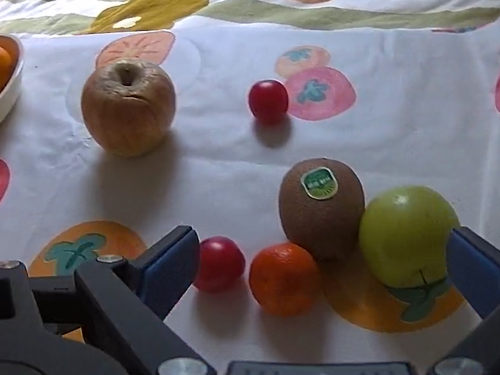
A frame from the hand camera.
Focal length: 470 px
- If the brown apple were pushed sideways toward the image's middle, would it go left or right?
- right
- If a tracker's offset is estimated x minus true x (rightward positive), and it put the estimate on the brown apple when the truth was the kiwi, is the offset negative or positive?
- negative
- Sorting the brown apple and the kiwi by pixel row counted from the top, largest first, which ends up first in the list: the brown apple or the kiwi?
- the kiwi
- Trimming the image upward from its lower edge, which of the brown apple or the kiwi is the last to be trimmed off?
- the brown apple
